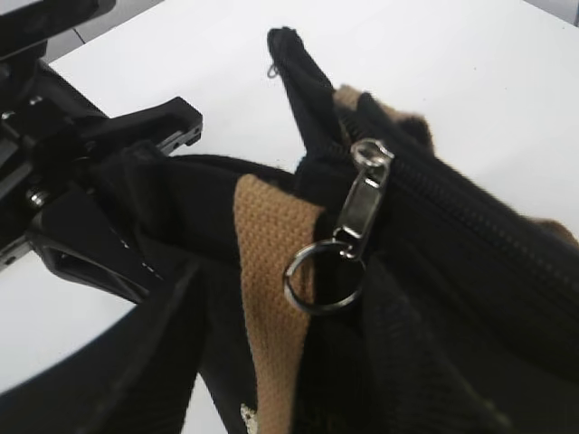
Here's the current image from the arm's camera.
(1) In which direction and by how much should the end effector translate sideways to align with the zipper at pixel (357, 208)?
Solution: right by 0.7 in
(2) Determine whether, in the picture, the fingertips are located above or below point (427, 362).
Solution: above
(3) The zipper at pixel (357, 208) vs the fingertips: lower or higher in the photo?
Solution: higher
